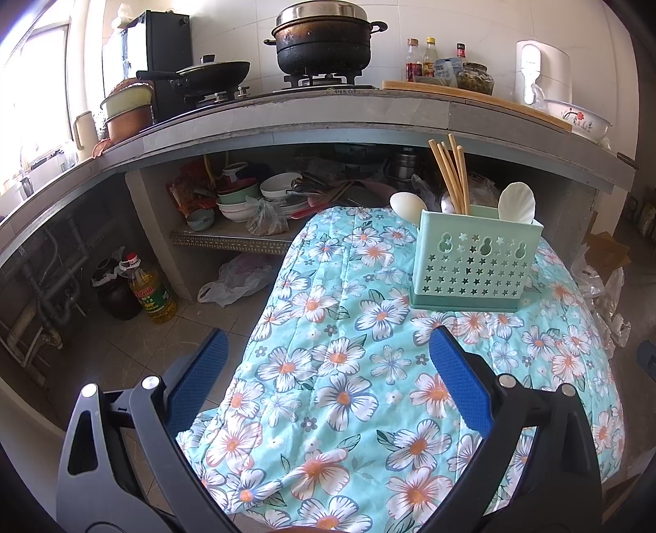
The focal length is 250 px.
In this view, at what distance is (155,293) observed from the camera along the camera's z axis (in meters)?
0.893

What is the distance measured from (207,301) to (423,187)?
3.300ft

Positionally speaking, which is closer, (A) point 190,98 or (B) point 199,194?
(A) point 190,98

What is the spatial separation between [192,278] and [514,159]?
49.45 inches

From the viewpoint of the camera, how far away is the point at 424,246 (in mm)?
306

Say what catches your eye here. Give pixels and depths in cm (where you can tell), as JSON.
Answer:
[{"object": "floral quilted cloth", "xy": [328, 369], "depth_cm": 28.6}, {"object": "oil bottle", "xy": [150, 291], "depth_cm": 87.2}, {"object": "grey kitchen counter", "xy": [287, 119], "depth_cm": 45.3}, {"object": "mint-green utensil holder", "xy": [476, 263], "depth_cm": 29.9}, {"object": "black pot", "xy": [324, 41]}]

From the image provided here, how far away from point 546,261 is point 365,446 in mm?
502

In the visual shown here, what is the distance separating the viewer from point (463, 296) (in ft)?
1.073

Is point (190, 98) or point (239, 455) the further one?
point (190, 98)

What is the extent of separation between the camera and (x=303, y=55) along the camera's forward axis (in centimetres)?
48.8

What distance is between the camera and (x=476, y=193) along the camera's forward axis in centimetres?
58.0

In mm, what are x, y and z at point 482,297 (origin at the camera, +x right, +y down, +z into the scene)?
(228, 55, 323)

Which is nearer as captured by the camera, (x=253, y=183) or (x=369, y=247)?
(x=369, y=247)

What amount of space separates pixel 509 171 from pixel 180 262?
1.415 meters

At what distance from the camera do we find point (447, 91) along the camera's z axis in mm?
356

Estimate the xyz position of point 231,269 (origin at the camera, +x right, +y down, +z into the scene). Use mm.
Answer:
(-470, 40, 1142)

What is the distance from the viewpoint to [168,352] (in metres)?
0.841

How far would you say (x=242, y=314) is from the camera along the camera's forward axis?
1.001m
